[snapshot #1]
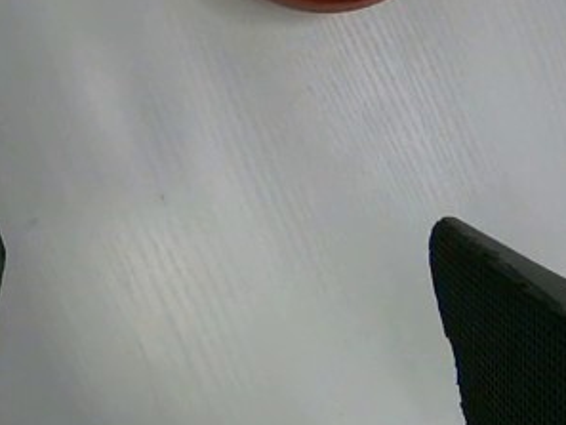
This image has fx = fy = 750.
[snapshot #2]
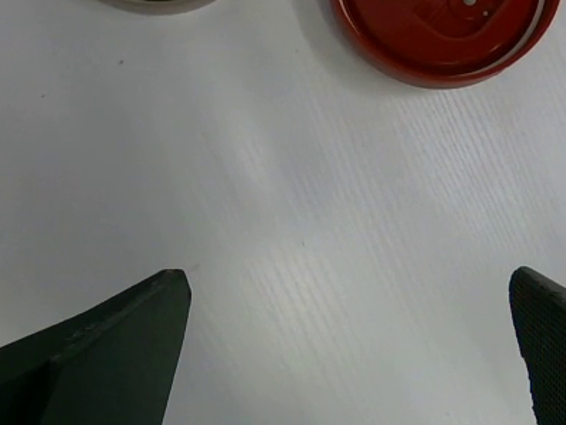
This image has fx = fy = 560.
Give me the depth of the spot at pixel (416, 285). 31.3cm from the camera.
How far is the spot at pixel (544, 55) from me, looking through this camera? Around 30.6cm.
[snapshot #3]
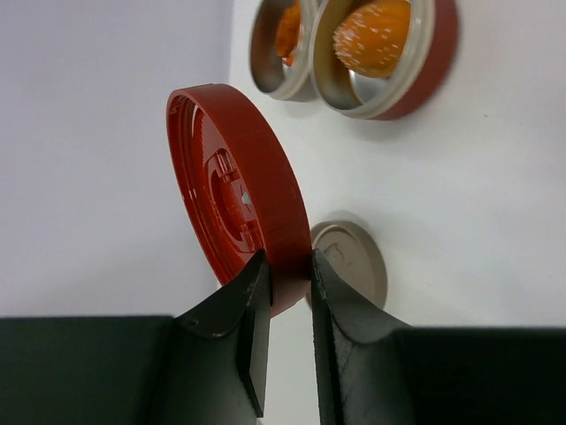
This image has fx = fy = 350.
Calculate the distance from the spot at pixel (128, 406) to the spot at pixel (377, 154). The distance is about 31.6cm.
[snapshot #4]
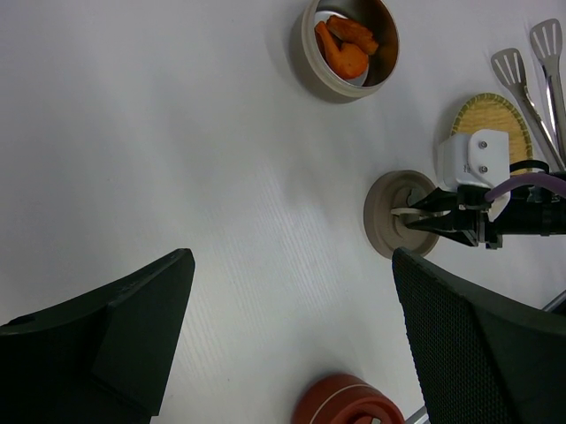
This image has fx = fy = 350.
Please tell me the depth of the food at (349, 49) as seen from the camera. 38.3cm or so.
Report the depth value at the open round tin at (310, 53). The camera is 34.4cm from the open round tin at (310, 53).
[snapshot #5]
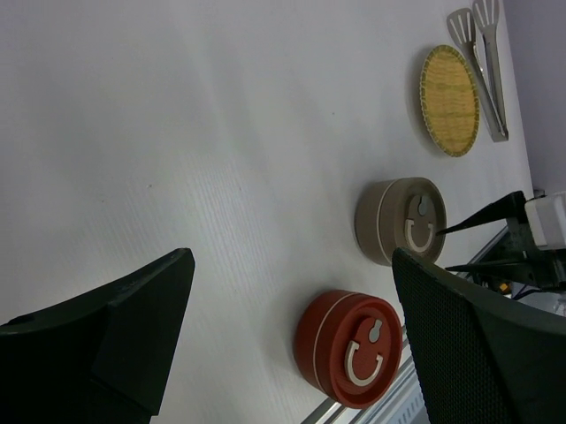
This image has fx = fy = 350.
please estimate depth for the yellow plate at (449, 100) The depth is 56.9cm.
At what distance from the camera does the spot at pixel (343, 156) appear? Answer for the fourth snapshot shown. I'd estimate 40.8cm.
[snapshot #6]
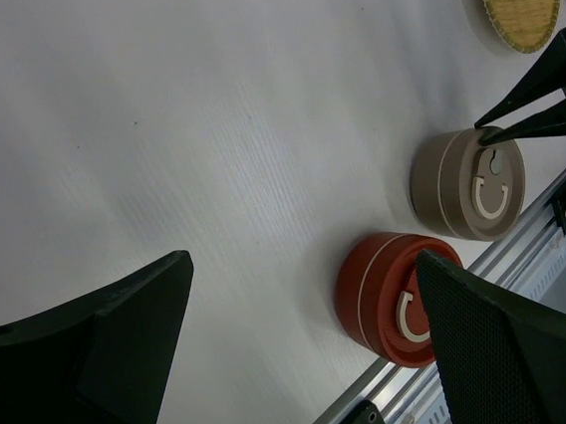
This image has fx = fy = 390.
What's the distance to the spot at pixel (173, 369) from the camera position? Its depth is about 29.0cm.
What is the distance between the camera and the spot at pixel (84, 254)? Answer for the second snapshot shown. Roughly 28.6cm.
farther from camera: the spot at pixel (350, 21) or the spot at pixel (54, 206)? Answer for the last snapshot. The spot at pixel (350, 21) is the farther one.
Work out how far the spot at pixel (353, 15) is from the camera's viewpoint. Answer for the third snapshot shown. Looks like 26.5cm.
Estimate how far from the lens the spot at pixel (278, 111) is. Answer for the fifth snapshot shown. Depth: 37.0cm.
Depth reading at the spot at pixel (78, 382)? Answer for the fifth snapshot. About 7.2cm.
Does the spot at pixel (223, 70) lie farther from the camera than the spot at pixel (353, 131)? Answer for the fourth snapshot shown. no
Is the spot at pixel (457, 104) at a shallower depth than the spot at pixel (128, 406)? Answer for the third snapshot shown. no
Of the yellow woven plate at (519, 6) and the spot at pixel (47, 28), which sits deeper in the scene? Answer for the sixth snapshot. The yellow woven plate at (519, 6).
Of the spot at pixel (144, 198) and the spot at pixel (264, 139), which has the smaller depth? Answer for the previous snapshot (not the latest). Looks like the spot at pixel (144, 198).
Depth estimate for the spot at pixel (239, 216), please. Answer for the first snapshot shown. Maybe 34.2cm.
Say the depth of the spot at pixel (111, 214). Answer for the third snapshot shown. The spot at pixel (111, 214) sits about 54.5cm away.
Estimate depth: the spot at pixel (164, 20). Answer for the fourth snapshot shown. That's 32.6cm.
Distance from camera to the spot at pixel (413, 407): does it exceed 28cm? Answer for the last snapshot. yes
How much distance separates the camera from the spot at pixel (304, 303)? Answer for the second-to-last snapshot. About 38.9cm from the camera.
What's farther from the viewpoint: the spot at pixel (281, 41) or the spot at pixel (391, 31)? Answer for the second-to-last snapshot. The more distant is the spot at pixel (391, 31).
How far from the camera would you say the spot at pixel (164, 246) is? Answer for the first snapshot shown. 33.4cm, roughly.
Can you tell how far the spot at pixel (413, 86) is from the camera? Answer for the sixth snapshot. Its depth is about 39.8cm.
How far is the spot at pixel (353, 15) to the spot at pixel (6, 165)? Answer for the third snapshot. It comes to 47.7cm.
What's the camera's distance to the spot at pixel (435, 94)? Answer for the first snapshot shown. The depth is 36.3cm.
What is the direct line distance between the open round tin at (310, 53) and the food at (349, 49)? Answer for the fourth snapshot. Straight line: 6.5cm.
